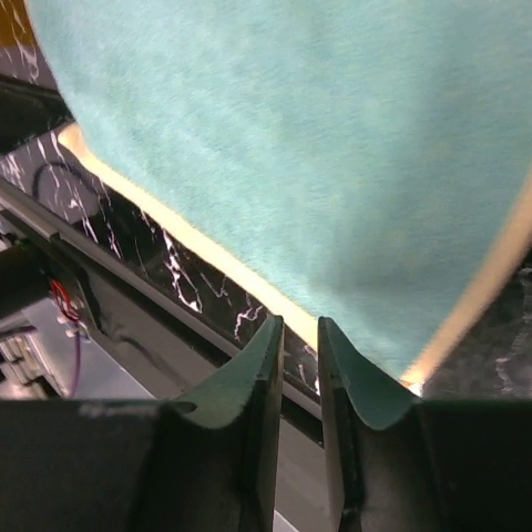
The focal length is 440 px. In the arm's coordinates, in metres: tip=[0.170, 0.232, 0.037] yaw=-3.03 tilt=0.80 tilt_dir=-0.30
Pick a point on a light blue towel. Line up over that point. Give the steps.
Light blue towel: at (353, 143)
Going straight down, the gripper lands at: (350, 291)
Error right in the image ≈ -0.001 m
Error up in the image ≈ 0.057 m
Image right, in the arm's axes = (cos(yaw), sin(yaw)) = (cos(-3.03), sin(-3.03)) = (-0.994, -0.111)
Image up, in the arm's axes = (-sin(yaw), cos(yaw)) = (0.111, -0.994)
Move = error right · image right + error up · image up = -0.001 · (-0.994, -0.111) + 0.057 · (0.111, -0.994) = (0.007, -0.057) m
Goal = tip + move = (0.170, 0.232) + (0.007, -0.057) = (0.177, 0.175) m
Distance to move = √(0.007² + (-0.057)²) = 0.057 m
Already lined up (within 0.02 m)? 0.057 ≥ 0.02, so no
